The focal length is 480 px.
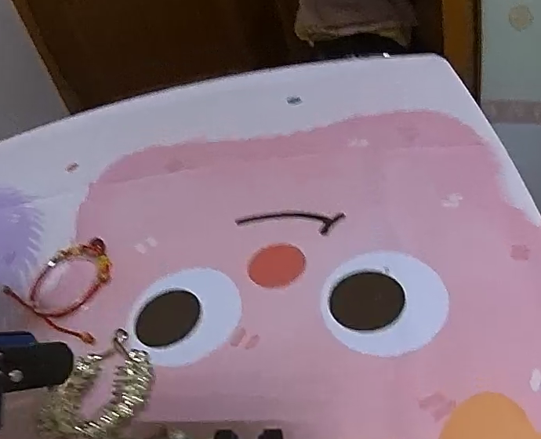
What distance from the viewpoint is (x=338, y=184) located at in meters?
0.33

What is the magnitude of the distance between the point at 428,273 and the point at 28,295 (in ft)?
0.87

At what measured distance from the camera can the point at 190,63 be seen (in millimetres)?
1614

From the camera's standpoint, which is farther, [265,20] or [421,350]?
[265,20]

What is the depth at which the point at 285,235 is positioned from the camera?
29.9 centimetres

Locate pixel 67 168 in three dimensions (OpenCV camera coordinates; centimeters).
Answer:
(-19.1, -5.4, 42.9)

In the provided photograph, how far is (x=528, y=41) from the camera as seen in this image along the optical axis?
0.81 meters

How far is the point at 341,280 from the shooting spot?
264mm

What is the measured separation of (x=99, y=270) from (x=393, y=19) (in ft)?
3.36

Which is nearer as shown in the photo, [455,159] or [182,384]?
[182,384]

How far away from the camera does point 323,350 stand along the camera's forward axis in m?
0.23

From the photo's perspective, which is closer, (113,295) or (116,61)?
(113,295)

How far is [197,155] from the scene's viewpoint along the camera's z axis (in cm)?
39.0

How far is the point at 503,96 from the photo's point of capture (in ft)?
2.95

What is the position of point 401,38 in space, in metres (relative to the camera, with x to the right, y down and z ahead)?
(0.324, -0.461, 1.111)

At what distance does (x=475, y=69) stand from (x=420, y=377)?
835 millimetres

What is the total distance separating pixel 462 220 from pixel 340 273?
0.09 m

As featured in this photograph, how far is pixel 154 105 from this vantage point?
48.2cm

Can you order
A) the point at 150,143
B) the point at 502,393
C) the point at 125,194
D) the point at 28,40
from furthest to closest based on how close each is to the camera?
the point at 28,40
the point at 150,143
the point at 125,194
the point at 502,393

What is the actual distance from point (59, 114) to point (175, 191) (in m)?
1.54

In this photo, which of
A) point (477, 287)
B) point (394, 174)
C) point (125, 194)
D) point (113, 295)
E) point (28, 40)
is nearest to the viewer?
point (477, 287)

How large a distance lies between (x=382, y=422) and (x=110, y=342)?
0.16 m

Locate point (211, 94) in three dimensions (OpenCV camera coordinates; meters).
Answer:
(-0.057, -0.127, 0.470)
